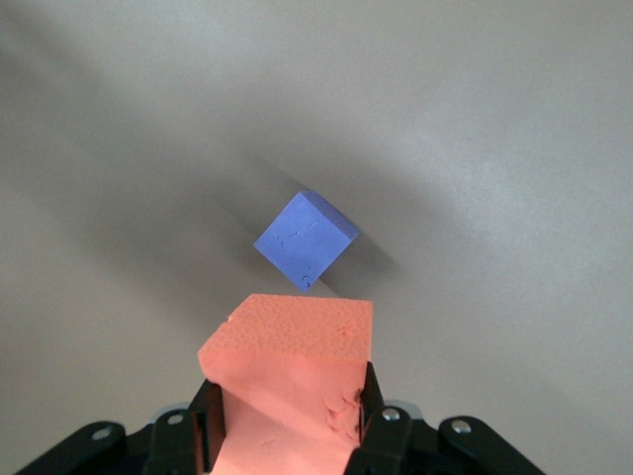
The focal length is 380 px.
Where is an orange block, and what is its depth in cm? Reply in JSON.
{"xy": [289, 356], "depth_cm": 12.7}
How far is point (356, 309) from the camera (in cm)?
16.3
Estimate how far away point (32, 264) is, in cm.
46.2
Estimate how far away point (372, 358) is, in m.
0.380
